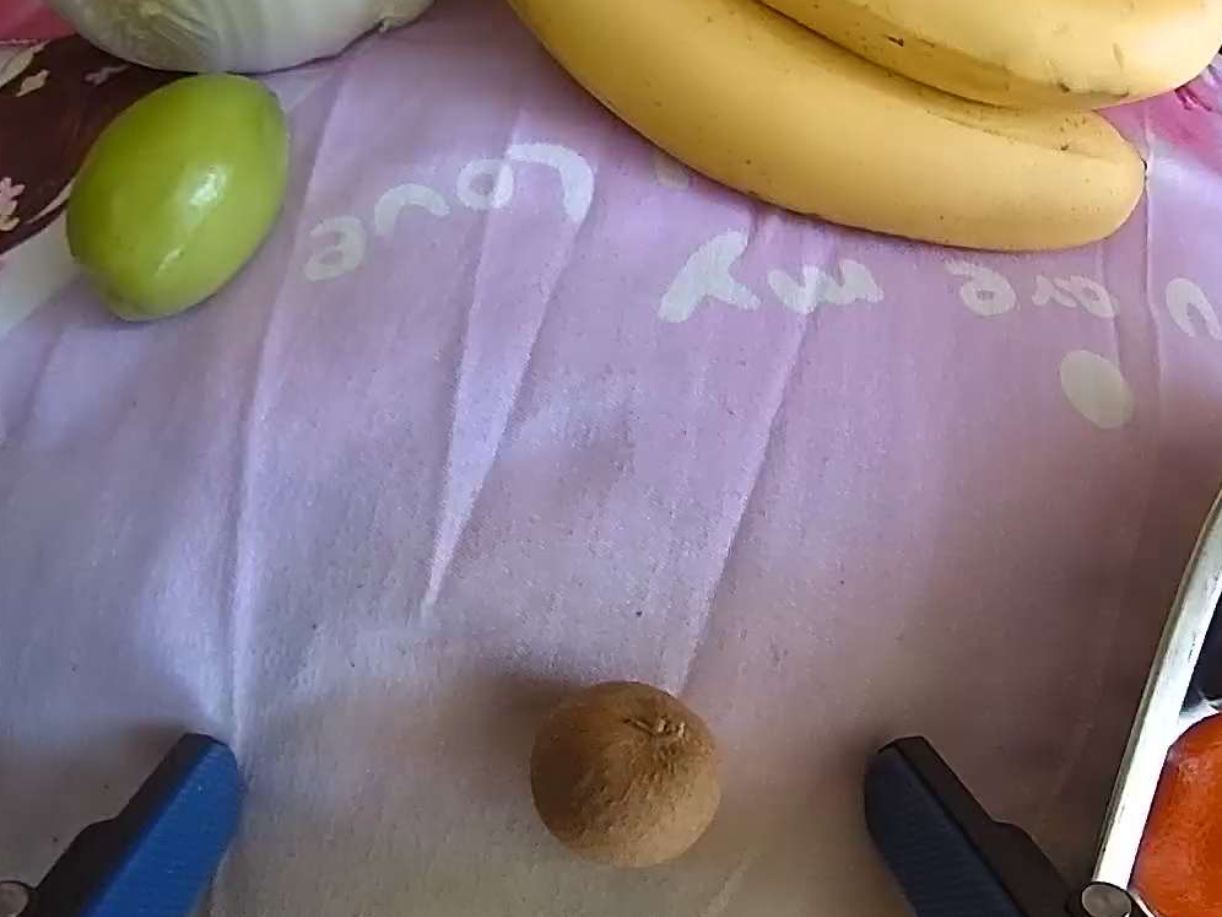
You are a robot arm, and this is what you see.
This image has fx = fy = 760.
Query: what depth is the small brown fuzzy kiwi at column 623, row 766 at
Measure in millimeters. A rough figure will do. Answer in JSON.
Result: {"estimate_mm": 88}
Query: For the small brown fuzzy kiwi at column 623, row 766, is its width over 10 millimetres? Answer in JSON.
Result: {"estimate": true}
